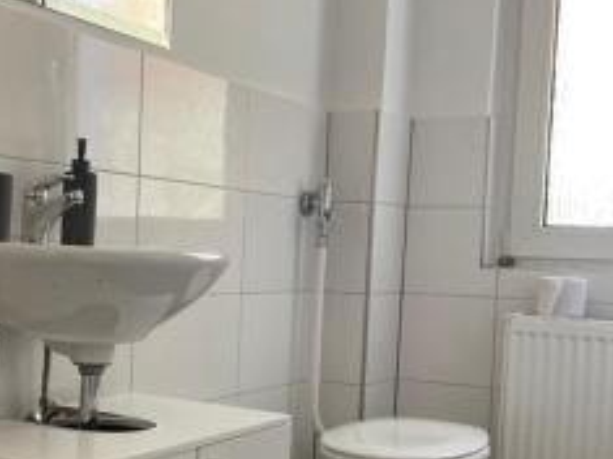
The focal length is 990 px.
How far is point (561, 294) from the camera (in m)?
2.531
